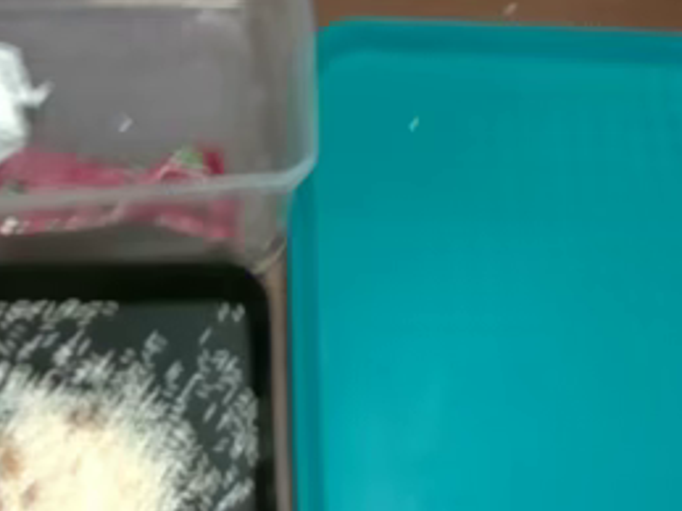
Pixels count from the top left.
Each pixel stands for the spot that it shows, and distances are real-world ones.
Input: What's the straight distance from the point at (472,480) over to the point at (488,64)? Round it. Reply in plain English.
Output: Close to 10 in.
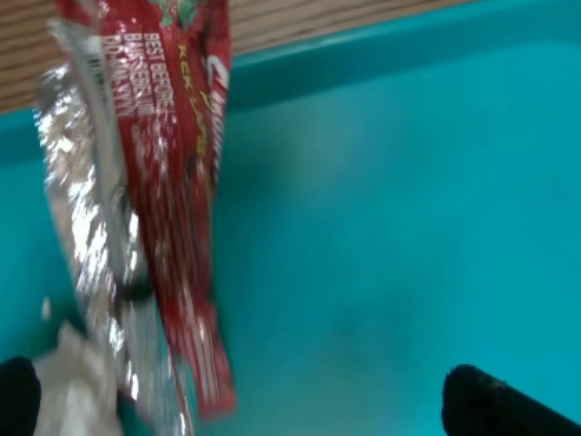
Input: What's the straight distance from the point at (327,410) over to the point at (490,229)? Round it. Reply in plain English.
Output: Close to 3 in.
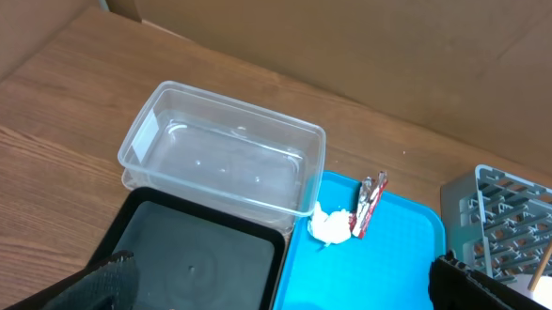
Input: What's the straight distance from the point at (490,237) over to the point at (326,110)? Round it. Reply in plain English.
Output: Close to 18 in.
